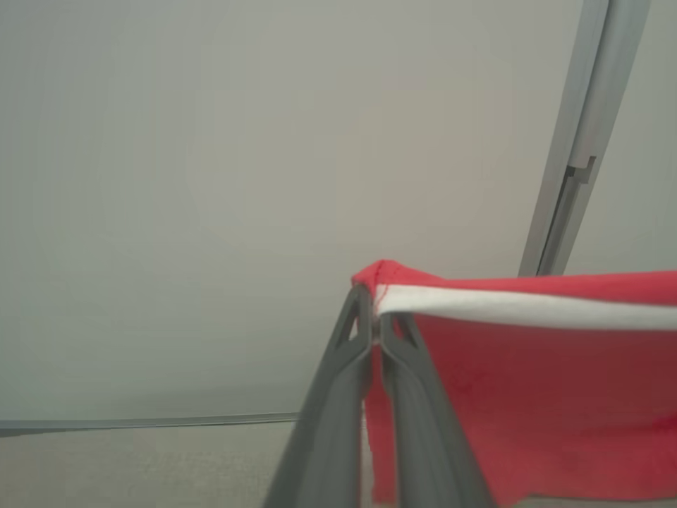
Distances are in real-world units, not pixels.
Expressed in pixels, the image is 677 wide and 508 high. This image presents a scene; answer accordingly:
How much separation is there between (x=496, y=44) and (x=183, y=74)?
300 mm

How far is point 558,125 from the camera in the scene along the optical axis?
14.40 inches

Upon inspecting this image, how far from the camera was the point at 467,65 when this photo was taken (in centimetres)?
33.8

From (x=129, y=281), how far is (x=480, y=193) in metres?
0.433

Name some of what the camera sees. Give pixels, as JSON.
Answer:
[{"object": "garment", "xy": [600, 375]}]

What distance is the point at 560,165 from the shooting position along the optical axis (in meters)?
0.387

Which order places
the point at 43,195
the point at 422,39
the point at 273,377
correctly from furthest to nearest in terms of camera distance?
the point at 273,377
the point at 43,195
the point at 422,39

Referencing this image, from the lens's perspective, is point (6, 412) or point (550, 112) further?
point (6, 412)

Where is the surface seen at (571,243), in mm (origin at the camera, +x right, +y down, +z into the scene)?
(310, -15, 427)

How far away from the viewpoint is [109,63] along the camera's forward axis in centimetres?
34.2

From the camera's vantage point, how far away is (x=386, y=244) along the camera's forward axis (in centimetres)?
42.5

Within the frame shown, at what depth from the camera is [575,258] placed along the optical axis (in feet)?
1.442

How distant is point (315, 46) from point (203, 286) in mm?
299

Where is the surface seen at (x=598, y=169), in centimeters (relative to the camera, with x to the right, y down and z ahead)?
(31.5, -10.4, 38.7)

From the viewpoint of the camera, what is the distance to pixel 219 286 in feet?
1.477

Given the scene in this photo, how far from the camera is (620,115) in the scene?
0.359 meters

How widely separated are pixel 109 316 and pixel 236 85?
1.084 ft

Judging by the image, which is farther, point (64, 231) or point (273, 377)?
point (273, 377)
